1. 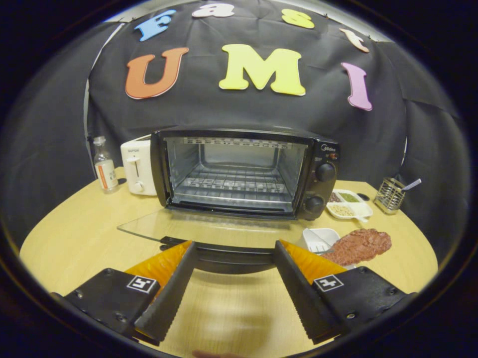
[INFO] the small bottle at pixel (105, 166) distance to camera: 14 in
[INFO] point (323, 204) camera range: 11 in
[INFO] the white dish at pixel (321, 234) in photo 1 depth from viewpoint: 9 in
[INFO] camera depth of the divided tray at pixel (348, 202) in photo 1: 15 in
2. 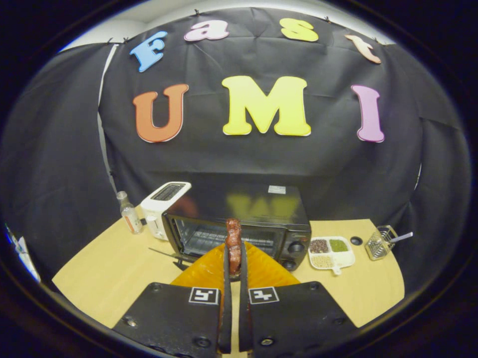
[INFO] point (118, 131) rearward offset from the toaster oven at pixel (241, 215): 14 in
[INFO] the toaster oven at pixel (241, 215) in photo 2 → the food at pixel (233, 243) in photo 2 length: 9 in
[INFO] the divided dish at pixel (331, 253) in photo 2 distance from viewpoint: 16 in
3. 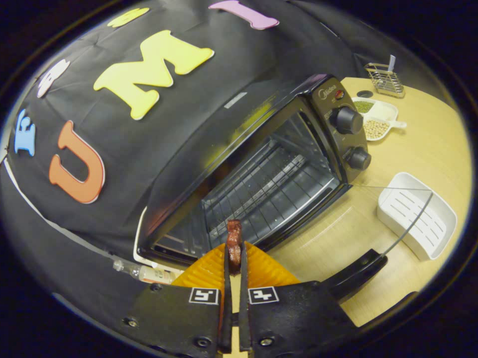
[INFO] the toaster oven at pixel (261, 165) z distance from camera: 15 in
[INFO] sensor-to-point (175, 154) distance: 19 in
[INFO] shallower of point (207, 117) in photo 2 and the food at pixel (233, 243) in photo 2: the food at pixel (233, 243) in photo 2
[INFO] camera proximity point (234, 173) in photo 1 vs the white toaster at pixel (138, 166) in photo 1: the white toaster at pixel (138, 166) in photo 1
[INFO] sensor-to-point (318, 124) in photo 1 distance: 23 in
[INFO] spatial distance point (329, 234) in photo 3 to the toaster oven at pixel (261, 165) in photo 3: 9 in
